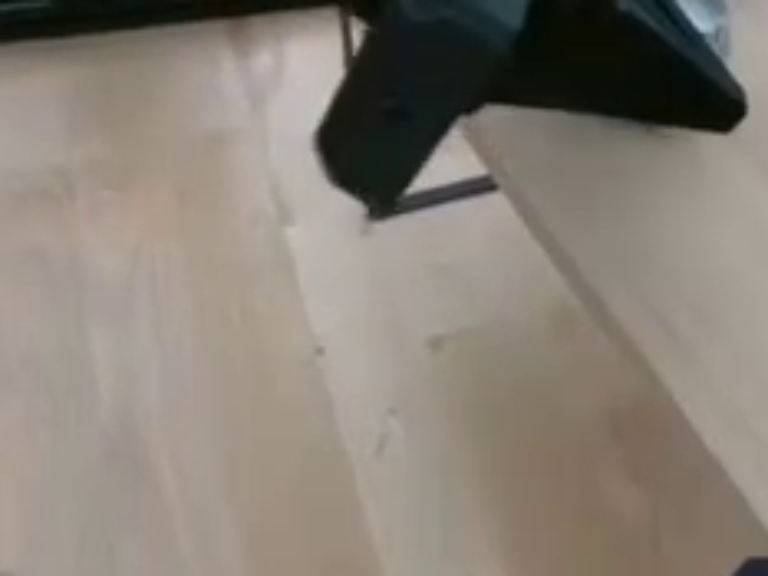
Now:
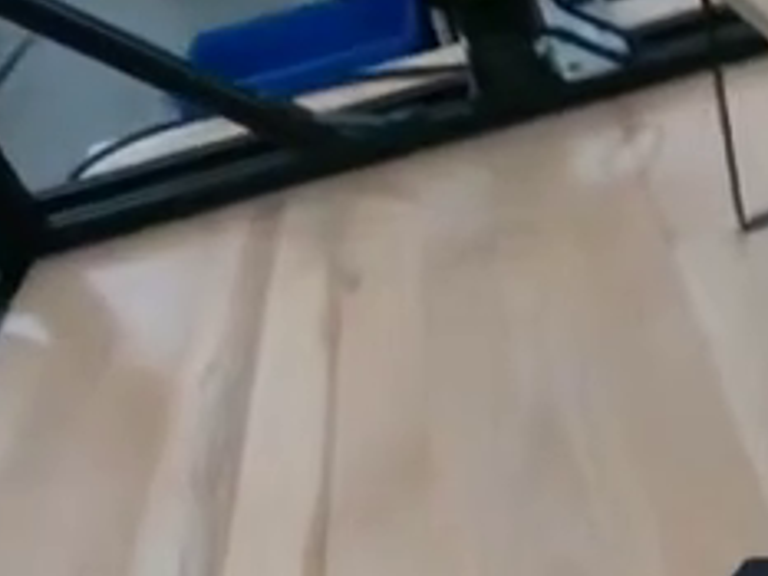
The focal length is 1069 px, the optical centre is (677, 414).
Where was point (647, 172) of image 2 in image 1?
[263, 125]
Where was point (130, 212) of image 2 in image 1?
out of view
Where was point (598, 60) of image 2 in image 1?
out of view
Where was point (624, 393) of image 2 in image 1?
[222, 409]
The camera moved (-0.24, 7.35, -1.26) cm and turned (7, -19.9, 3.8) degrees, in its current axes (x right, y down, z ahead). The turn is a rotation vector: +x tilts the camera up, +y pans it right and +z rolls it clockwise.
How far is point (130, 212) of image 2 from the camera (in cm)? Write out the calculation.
Match in image 1: out of view, so can't triangulate
Depth by eye ≈ 73.8 cm
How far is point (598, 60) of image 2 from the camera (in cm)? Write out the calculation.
Match in image 1: out of view, so can't triangulate
Depth by eye ≈ 75.1 cm
